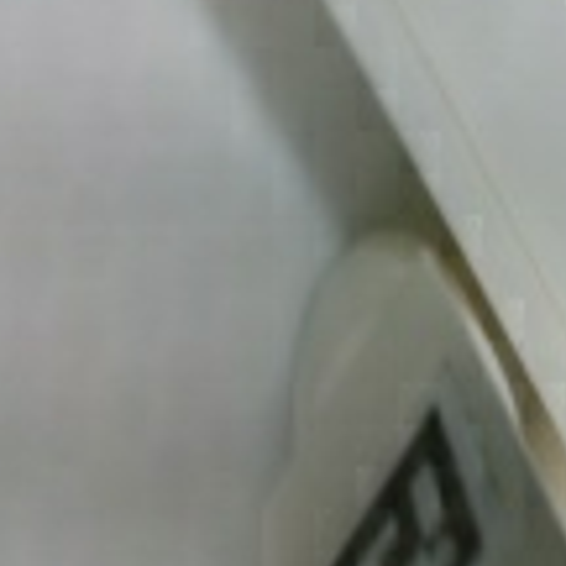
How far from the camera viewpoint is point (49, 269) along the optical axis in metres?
0.14

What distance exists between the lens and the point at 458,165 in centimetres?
10.9

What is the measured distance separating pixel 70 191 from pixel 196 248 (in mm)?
19

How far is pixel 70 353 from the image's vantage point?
0.456 ft

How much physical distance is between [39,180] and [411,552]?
3.05 inches

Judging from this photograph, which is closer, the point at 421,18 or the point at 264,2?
the point at 421,18

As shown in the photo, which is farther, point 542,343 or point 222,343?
point 222,343

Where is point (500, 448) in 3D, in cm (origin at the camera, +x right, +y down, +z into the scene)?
(2.1, 0.9, 7.8)

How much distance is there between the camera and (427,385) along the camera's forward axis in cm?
9.5

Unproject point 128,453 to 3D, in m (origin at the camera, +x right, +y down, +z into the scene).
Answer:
(-0.025, 0.016, 0.141)

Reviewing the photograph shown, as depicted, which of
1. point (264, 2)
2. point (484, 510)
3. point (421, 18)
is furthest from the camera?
point (264, 2)

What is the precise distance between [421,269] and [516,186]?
1.5 centimetres

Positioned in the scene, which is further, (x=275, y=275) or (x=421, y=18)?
(x=275, y=275)

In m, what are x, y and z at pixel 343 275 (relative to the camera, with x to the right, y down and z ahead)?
(0.009, -0.001, 0.131)

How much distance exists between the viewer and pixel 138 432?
0.14 metres

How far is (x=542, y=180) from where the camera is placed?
109mm

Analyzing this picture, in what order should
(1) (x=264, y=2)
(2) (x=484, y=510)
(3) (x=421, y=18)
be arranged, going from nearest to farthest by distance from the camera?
1. (2) (x=484, y=510)
2. (3) (x=421, y=18)
3. (1) (x=264, y=2)

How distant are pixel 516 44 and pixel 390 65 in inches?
0.67

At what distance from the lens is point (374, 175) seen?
134 mm

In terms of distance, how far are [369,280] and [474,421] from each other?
0.04 metres

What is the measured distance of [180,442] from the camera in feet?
0.46

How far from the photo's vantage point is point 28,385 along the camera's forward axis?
0.458ft

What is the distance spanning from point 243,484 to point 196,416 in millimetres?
10
